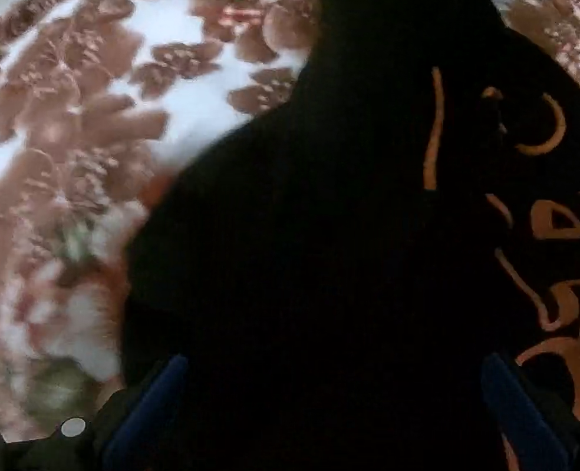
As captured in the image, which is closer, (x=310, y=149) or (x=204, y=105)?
(x=310, y=149)

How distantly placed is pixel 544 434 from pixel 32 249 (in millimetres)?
290

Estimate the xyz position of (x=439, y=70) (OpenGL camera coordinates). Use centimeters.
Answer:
(11.0, 12.8, -23.8)

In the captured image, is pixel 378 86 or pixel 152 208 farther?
pixel 378 86

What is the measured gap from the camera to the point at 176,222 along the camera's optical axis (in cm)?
19.0

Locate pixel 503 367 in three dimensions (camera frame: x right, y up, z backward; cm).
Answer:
(6.1, -3.8, -8.7)

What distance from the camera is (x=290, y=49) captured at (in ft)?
0.953

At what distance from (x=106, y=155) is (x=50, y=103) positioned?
130 mm

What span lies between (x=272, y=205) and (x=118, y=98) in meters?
0.196

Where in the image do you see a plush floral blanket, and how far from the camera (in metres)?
(52, 172), 0.244 metres

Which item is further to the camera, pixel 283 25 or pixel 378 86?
pixel 283 25

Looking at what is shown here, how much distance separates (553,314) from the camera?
15.1cm

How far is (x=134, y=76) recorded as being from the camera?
0.942ft

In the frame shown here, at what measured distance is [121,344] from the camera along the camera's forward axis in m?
0.169

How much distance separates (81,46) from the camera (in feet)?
1.011

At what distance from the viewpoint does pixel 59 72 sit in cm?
30.0

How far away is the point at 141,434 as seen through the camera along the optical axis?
0.255 feet

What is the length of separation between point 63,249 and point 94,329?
6.5 centimetres
